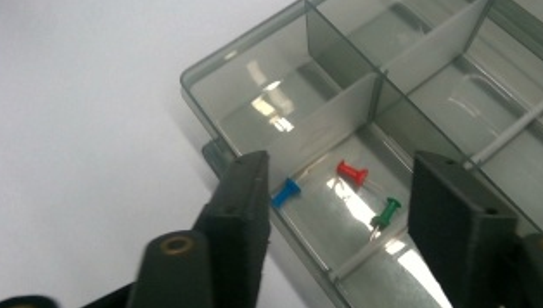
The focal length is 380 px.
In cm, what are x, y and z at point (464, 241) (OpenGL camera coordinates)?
(3.7, -1.7, -6.9)

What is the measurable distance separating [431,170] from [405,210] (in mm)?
83

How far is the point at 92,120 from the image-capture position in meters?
0.202

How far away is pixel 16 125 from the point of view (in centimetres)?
20.7

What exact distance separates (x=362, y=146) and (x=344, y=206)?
0.030 m

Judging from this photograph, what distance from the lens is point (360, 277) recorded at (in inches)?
6.00

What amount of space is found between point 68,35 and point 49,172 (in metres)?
0.083

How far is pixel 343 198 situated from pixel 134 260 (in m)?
0.097

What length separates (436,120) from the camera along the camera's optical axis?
0.574 ft

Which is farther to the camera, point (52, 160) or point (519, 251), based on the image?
point (52, 160)

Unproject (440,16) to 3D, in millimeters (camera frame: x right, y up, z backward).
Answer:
(92, 75, -198)

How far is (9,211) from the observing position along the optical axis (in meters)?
0.188

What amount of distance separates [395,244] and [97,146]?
15.1 centimetres

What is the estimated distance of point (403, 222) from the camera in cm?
15.2

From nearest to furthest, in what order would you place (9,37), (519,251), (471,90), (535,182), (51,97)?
1. (519,251)
2. (535,182)
3. (471,90)
4. (51,97)
5. (9,37)

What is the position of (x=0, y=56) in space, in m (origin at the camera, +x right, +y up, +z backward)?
(-0.151, 0.055, -0.227)

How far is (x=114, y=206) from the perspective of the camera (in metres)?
0.182

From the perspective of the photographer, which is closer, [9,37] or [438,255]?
[438,255]

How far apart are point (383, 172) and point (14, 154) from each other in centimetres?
18.3

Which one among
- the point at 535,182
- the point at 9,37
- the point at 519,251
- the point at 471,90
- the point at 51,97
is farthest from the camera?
the point at 9,37

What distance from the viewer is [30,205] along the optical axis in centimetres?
18.8

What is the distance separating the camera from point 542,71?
0.176 meters
